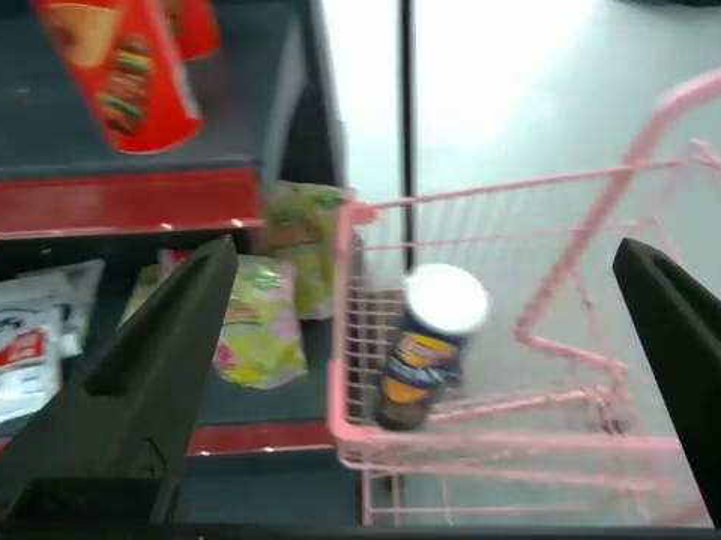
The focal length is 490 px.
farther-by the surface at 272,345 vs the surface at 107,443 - 56.9 cm.
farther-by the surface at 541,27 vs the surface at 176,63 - 213.4 cm.
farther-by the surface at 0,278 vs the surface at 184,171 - 53.1 cm.
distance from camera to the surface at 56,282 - 78.1 cm.
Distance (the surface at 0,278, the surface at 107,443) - 99.1 cm.
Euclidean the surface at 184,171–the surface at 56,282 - 56.5 cm.
